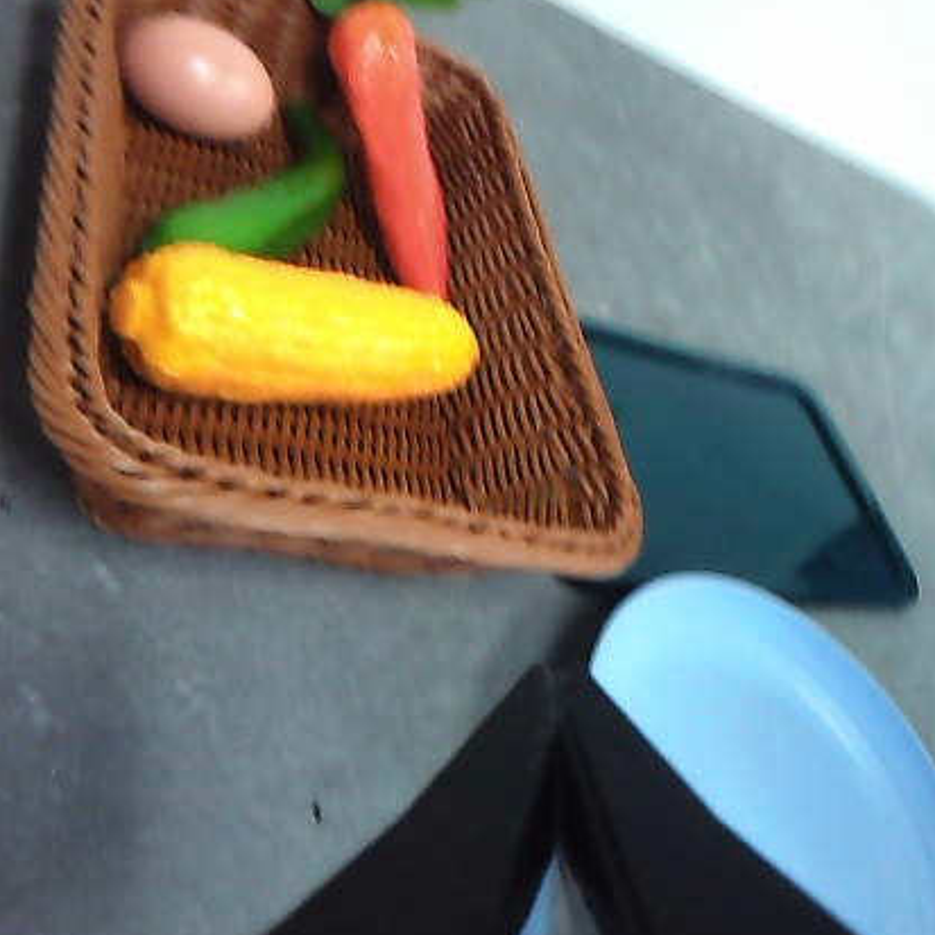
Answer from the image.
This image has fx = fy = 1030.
Input: How far would my fingertips travel in a straight line to get to the basket at (340, 515)? Tell me briefly.
Output: 17 cm away.
Input: How far would my fingertips travel in a straight line to get to the corn at (295, 333)? Tell me briefly.
Output: 23 cm away.
